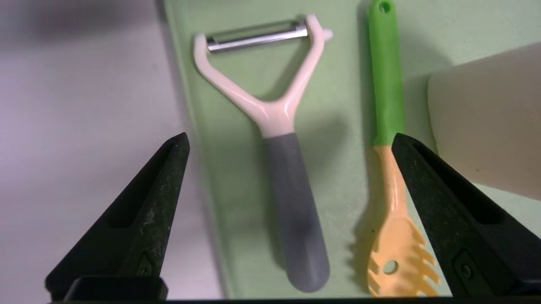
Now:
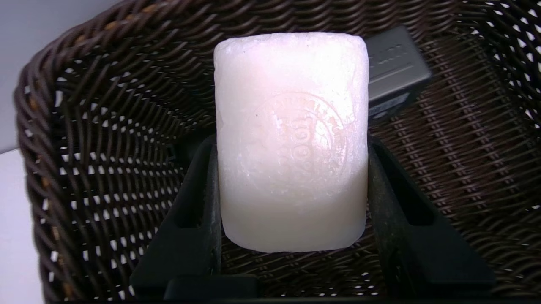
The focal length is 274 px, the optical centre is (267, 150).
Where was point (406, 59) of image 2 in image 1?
out of view
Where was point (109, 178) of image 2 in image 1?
out of view
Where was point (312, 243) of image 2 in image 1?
out of view
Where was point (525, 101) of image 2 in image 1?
out of view
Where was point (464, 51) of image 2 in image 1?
out of view
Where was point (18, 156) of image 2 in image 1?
out of view
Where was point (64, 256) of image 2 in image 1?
out of view
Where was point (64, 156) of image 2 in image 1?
out of view
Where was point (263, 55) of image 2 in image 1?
out of view
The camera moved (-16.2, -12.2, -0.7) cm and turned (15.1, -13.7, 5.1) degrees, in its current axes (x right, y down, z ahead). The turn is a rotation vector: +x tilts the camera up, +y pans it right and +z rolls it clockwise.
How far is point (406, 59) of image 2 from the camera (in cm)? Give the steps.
Same point in image 1: out of view, so can't triangulate
Depth ~ 13.2 cm
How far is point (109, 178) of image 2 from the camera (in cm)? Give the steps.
Same point in image 1: out of view, so can't triangulate
Depth ~ 14.2 cm
